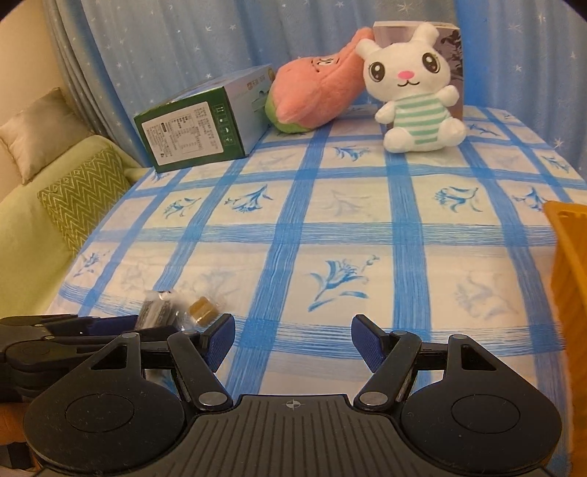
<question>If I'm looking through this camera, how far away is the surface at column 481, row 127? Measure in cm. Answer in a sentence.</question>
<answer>The z-distance from the camera to the surface at column 481, row 127 is 37.3 cm.</answer>
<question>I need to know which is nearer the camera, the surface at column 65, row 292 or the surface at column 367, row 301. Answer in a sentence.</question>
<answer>Between the surface at column 65, row 292 and the surface at column 367, row 301, the lens is nearest to the surface at column 367, row 301.</answer>
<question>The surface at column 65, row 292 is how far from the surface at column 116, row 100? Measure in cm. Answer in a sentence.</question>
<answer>The surface at column 116, row 100 and the surface at column 65, row 292 sit about 112.3 cm from each other.</answer>
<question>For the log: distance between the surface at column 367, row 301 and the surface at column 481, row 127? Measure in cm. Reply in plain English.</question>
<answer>Straight-line distance, the surface at column 367, row 301 to the surface at column 481, row 127: 42.2 cm.</answer>
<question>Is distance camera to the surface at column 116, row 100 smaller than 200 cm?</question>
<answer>yes</answer>
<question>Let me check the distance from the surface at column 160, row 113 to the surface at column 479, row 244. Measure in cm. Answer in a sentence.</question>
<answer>The estimated distance from the surface at column 479, row 244 to the surface at column 160, row 113 is 49.9 cm.</answer>
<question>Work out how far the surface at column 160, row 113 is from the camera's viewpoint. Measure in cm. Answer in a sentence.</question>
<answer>The depth at the surface at column 160, row 113 is 39.0 cm.</answer>
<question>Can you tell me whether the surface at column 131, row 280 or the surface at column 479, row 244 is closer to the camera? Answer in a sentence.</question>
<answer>For the surface at column 131, row 280 versus the surface at column 479, row 244, closer to the camera is the surface at column 479, row 244.</answer>
